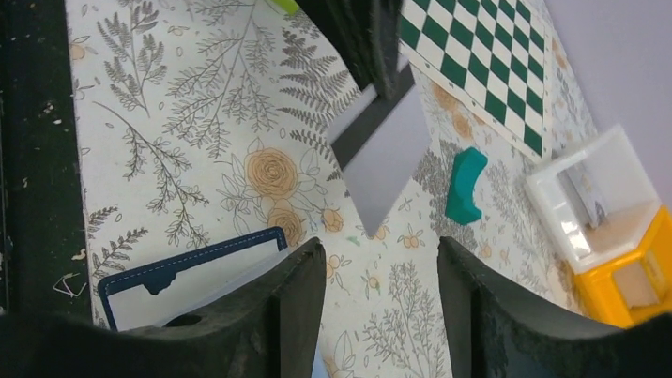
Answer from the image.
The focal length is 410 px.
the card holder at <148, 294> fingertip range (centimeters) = 14.0
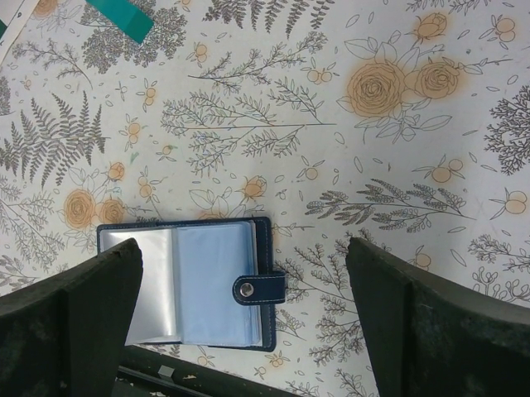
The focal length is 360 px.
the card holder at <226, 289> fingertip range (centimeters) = 14.1
